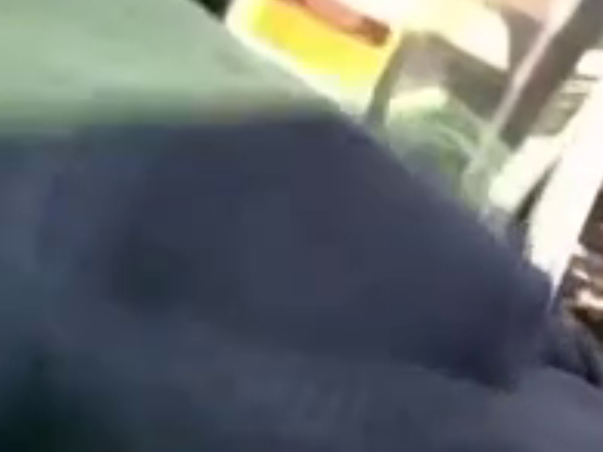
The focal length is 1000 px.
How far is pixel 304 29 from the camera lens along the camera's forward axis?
1.518 ft

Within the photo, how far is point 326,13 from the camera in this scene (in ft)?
1.495

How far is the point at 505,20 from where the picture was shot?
453mm

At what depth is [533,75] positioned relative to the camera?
1.507 ft

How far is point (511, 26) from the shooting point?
1.488 ft
